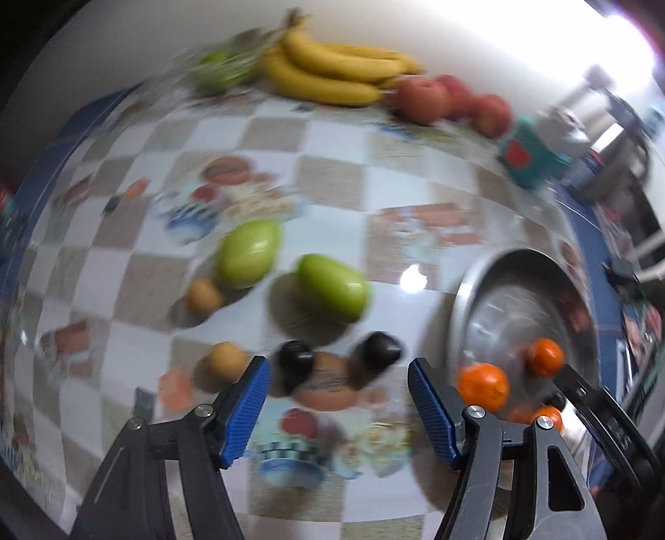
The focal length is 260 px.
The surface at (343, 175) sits 9 in from the camera.
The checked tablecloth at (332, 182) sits 8 in from the camera.
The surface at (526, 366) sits 7 in from the camera.
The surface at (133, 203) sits 7 in from the camera.
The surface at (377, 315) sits 7 in from the camera.
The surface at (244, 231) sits 6 in from the camera.
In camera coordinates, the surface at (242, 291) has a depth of 7 in.
